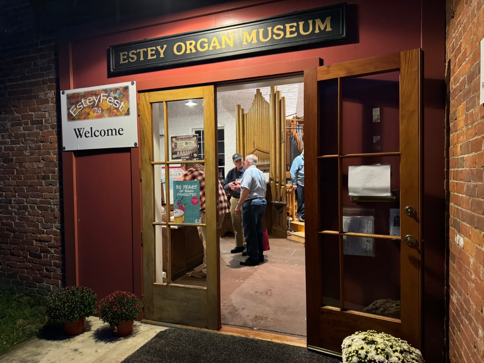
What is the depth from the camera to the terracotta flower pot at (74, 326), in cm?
298.0
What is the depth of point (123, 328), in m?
2.926
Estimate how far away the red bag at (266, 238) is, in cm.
522.7
